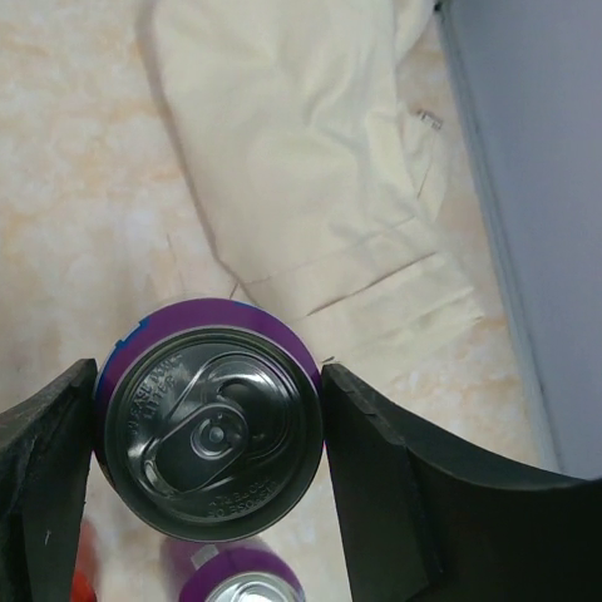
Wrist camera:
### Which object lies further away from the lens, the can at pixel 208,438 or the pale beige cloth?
pale beige cloth

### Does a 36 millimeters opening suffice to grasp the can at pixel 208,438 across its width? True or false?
false

